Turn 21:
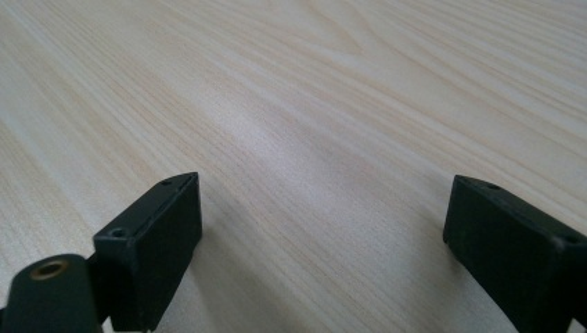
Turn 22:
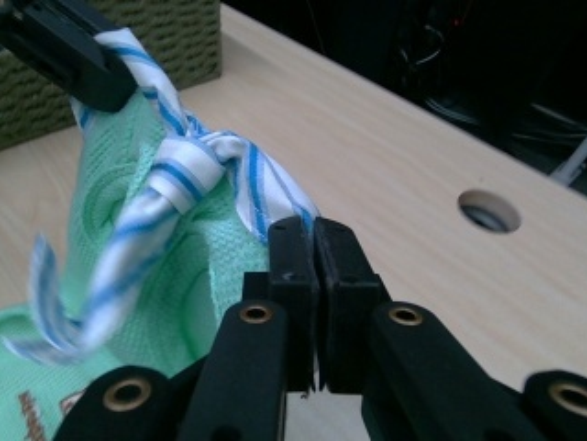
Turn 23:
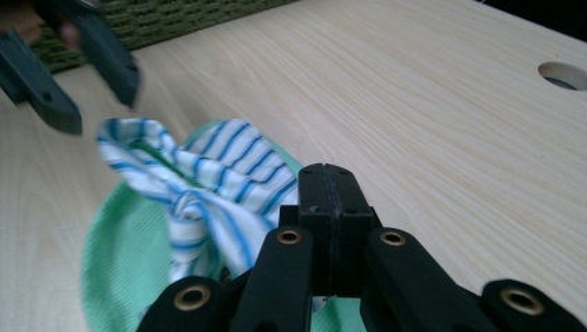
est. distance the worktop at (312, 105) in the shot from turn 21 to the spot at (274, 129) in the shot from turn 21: 2.0cm
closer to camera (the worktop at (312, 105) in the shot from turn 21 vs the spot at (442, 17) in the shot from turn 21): The worktop at (312, 105) in the shot from turn 21
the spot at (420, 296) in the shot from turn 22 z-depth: 26.6cm
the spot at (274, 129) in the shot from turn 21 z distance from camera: 12.4cm
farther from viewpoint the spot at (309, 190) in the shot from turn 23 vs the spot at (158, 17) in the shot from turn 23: The spot at (158, 17) in the shot from turn 23
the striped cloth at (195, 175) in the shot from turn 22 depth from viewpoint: 12.4cm
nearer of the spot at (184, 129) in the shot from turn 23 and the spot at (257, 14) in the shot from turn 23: The spot at (184, 129) in the shot from turn 23
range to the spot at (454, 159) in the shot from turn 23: 22.7cm
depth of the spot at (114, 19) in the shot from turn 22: 32.0cm
